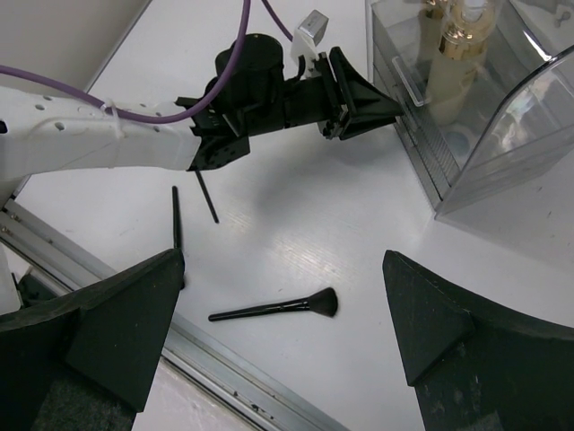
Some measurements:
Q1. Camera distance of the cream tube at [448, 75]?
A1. Depth: 33.7 centimetres.

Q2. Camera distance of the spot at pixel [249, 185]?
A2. Depth: 57.2 centimetres.

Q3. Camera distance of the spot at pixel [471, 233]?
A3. Depth: 48.0 centimetres.

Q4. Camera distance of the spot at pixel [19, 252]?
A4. Depth: 63.5 centimetres.

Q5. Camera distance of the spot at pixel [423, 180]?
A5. Depth: 49.5 centimetres.

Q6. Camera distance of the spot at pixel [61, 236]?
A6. Depth: 62.8 centimetres.

